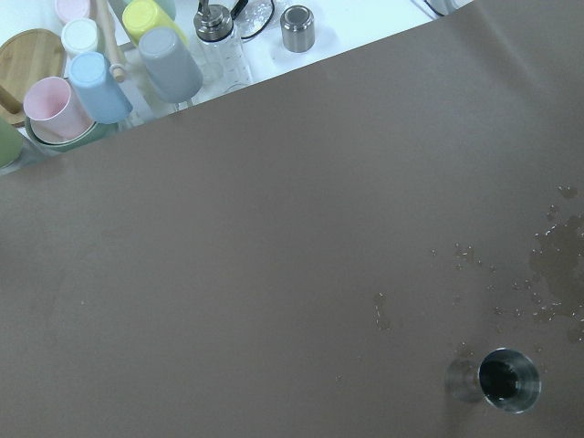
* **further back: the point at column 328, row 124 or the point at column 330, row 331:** the point at column 328, row 124
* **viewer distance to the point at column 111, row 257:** 20.5 in
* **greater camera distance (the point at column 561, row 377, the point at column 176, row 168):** the point at column 176, row 168
